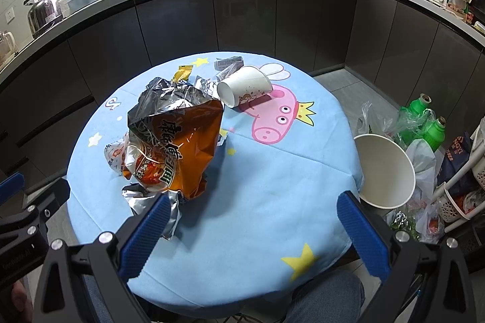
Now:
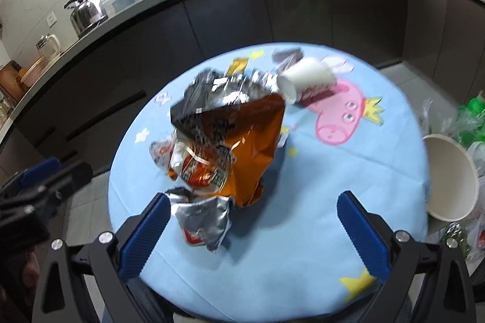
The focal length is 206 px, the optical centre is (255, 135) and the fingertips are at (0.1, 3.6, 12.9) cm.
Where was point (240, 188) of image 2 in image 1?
[187, 182]
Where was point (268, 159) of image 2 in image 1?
[208, 157]
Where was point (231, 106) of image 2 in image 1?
[178, 111]
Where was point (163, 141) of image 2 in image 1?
[116, 144]
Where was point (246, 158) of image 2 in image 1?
[190, 155]
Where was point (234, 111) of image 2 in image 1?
[180, 115]
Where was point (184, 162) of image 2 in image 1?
[136, 162]
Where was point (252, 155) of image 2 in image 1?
[195, 153]
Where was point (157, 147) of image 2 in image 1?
[111, 150]
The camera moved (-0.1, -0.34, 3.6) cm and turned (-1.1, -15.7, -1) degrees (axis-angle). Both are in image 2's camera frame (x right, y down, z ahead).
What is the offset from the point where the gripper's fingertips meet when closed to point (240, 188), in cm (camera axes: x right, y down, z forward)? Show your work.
In image 1: (187, 182)
Lens distortion: too large to triangulate
Depth ≈ 18.1 cm
Right of the camera = (x - centre x) * depth / focal length = (240 - 255) * 18.1 / 206 = -1.3 cm
Down from the camera = (y - centre y) * depth / focal length = (188 - 135) * 18.1 / 206 = 4.7 cm
From the fingertips = (right, down, depth) - fingertips = (-1.3, 4.7, 18.1) - (0.1, 3.6, 12.9) = (-1.4, 1.1, 5.2) cm
Between the fingers? no
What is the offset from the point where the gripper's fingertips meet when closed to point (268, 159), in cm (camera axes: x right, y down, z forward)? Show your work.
In image 1: (208, 157)
Lens distortion: small
Corrected for the turn = (208, 157) rotated by (1.1, 15.7, 1) degrees = (265, 152)
Disparity in y = 152 - 159 = -7 px, too small to triangulate
Depth ≈ 19.6 cm
Right of the camera = (x - centre x) * depth / focal length = (268 - 255) * 19.6 / 206 = 1.2 cm
Down from the camera = (y - centre y) * depth / focal length = (159 - 135) * 19.6 / 206 = 2.3 cm
From the fingertips = (right, down, depth) - fingertips = (1.2, 2.3, 19.6) - (0.1, 3.6, 12.9) = (1.1, -1.3, 6.7) cm
Between the fingers? no
